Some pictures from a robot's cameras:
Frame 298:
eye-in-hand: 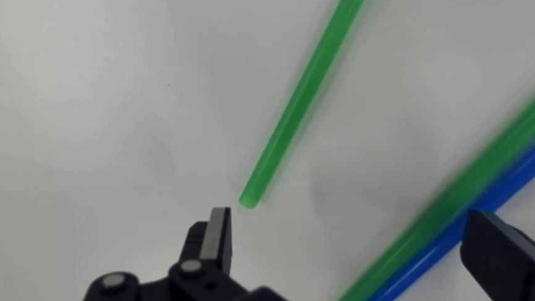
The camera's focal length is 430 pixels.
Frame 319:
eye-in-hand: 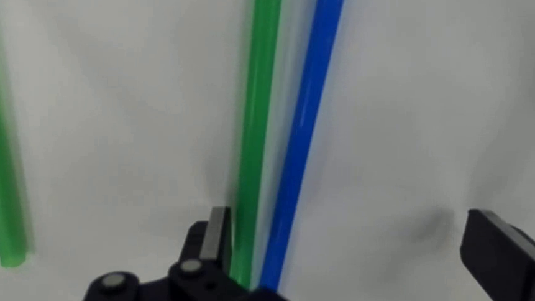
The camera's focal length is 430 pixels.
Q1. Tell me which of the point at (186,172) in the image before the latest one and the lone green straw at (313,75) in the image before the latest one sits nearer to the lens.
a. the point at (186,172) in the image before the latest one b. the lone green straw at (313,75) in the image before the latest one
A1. b

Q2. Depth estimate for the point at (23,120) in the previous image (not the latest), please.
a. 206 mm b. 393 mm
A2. a

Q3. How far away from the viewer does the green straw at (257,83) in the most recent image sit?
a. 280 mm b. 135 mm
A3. b

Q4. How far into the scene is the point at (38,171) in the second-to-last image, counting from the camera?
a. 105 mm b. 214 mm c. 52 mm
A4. b

